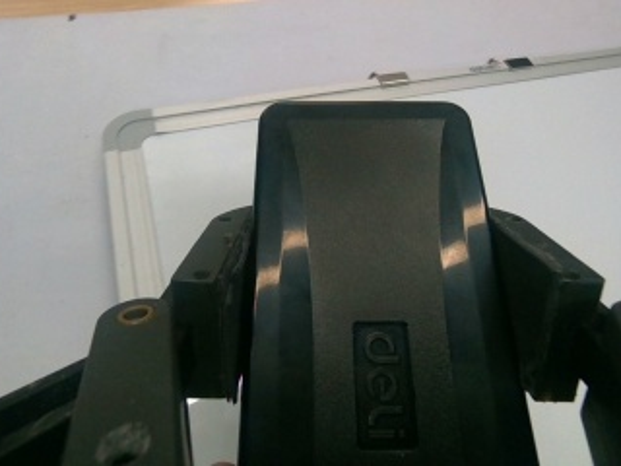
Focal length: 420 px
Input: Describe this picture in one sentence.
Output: A black gripper holds a dark, smooth-edged object marked "deli" between its two jaws, in front of a white board with a pale frame and a grey rounded corner.
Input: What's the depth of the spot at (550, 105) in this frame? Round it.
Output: 10 in
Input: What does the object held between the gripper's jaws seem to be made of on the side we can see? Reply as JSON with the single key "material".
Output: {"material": "plastic"}
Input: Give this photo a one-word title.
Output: Gripped
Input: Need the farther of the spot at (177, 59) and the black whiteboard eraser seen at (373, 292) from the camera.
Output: the spot at (177, 59)
